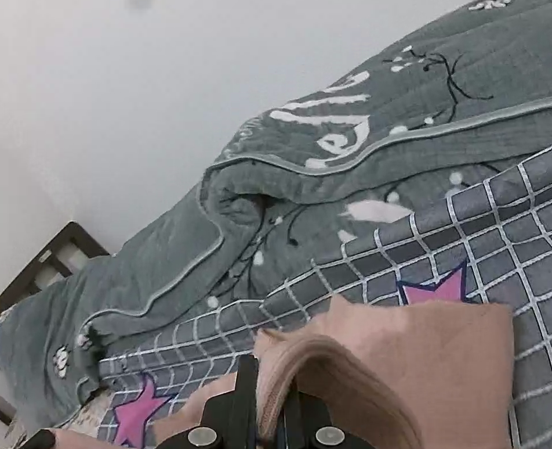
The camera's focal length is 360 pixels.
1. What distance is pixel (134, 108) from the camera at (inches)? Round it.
35
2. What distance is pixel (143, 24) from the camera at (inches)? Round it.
29
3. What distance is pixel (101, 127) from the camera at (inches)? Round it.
37
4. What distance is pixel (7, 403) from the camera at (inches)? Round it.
29
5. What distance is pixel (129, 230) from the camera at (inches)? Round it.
45
